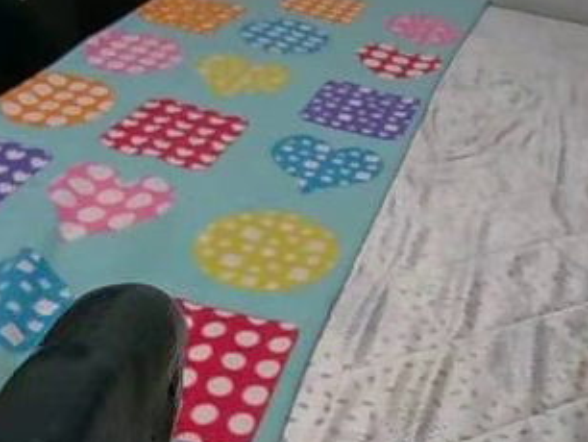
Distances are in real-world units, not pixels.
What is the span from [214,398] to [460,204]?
0.381 meters

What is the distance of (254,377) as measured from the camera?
0.583 meters

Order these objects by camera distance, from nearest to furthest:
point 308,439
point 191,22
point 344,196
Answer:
point 308,439 < point 344,196 < point 191,22

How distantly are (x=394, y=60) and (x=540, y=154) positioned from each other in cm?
29.5

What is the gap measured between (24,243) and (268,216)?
0.224 m

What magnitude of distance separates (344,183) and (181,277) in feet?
0.788

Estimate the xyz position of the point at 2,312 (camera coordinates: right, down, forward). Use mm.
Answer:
(-225, 73, 623)

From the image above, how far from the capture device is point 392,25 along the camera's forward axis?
4.145ft

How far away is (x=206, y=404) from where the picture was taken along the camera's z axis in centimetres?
55.7

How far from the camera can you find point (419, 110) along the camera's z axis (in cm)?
101.9

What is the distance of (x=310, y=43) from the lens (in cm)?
116.2

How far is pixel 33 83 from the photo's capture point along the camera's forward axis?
3.175ft

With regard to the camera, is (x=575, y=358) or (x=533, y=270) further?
(x=533, y=270)

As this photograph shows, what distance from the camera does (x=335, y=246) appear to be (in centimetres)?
74.0

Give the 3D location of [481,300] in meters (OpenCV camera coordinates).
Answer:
(0.168, 0.072, 0.685)

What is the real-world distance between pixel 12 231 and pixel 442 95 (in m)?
0.601

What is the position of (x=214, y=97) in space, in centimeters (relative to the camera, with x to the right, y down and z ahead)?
(-9.6, -15.0, 98.9)

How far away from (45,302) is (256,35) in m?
0.639

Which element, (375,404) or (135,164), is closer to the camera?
(375,404)

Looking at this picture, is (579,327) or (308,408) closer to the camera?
(308,408)

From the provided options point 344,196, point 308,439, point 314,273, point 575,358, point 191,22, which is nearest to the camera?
point 308,439

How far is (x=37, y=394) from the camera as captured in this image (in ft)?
0.239

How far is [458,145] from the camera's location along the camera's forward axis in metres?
0.944
